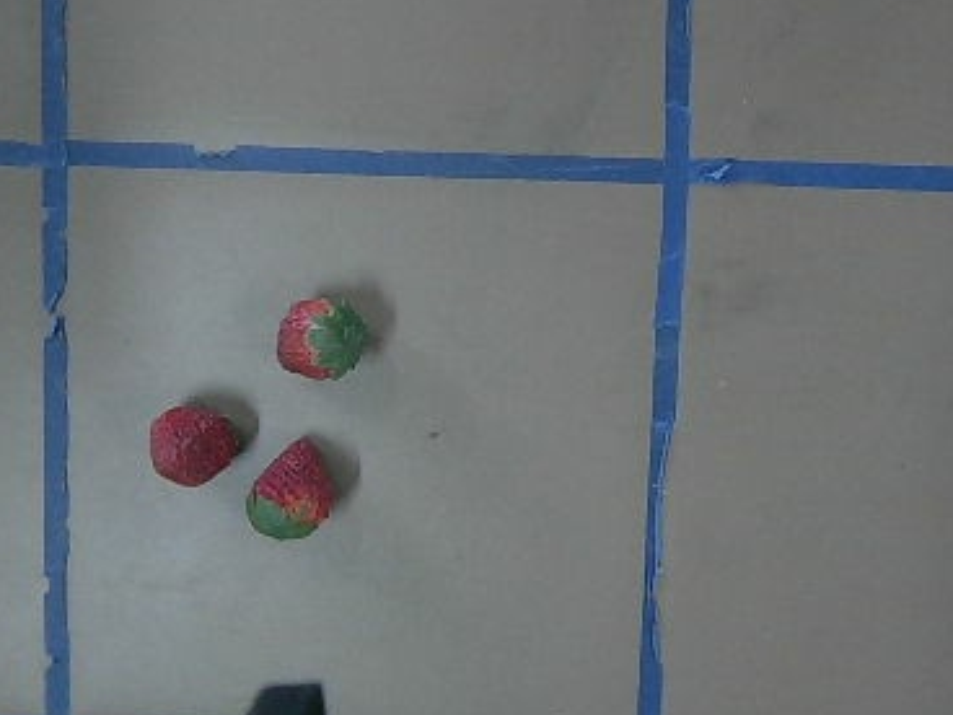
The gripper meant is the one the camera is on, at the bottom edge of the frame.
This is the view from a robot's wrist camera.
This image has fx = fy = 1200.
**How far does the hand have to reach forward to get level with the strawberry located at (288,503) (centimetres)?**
About 28.4 cm along the axis.

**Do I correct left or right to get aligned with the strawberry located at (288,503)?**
Easy: left.

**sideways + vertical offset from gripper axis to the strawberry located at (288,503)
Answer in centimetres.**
Shift 12.9 cm left and 5.9 cm down.

